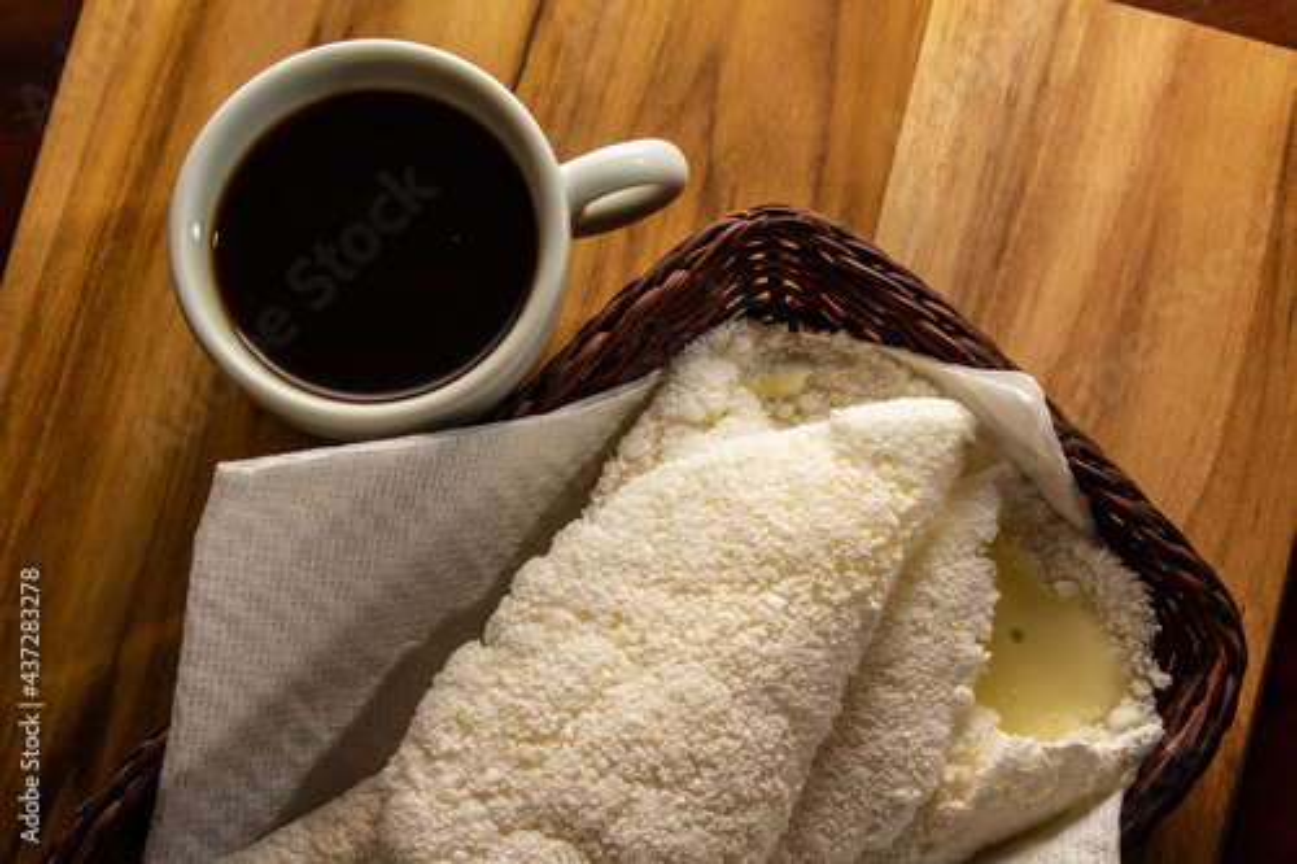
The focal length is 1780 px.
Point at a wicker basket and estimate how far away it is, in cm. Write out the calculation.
Pixel: (865, 310)
Endpoints: (159, 735), (1134, 486)
Apparent size = sqrt((1134 - 159)^2 + (735 - 486)^2) = 1006 px
Real size: about 20.9 cm
Distance from the camera = focal length * real size / apparent size = 1780 * 20.9 / 1006 = 37.0 cm
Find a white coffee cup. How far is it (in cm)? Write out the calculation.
Pixel: (496, 112)
Endpoints: (175, 263), (683, 180)
Apparent size = sqrt((683 - 175)^2 + (263 - 180)^2) = 515 px
Real size: about 9.8 cm
Distance from the camera = focal length * real size / apparent size = 1780 * 9.8 / 515 = 33.9 cm
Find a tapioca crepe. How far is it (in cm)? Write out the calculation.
Pixel: (769, 642)
Endpoints: (232, 860), (1111, 556)
Apparent size = sqrt((1111 - 232)^2 + (860 - 556)^2) = 930 px
Real size: about 18.4 cm
Distance from the camera = focal length * real size / apparent size = 1780 * 18.4 / 930 = 35.2 cm
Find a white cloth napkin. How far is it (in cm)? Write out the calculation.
Pixel: (411, 595)
Endpoints: (185, 657), (1057, 447)
Apparent size = sqrt((1057 - 185)^2 + (657 - 447)^2) = 897 px
Real size: about 18.0 cm
Distance from the camera = focal length * real size / apparent size = 1780 * 18.0 / 897 = 35.7 cm
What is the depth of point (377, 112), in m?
0.35
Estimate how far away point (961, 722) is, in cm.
36.1
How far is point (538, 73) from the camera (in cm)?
40.0
